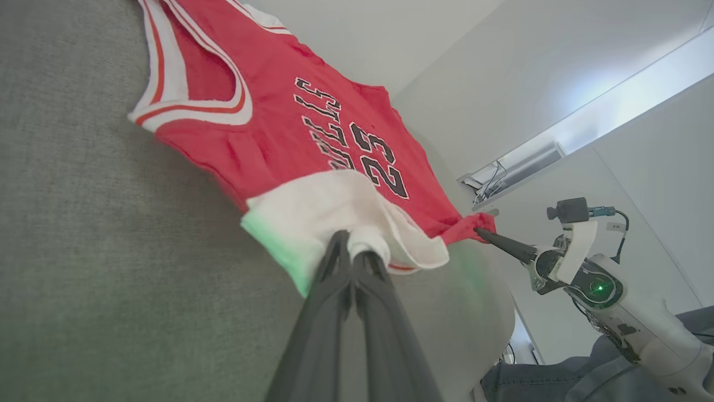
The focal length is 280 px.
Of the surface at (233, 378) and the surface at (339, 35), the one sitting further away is the surface at (339, 35).
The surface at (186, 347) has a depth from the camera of 131 mm.
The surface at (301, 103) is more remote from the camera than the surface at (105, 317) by 165 mm.
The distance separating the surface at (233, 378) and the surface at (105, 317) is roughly 66 mm.
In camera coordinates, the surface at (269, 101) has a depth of 244 mm.
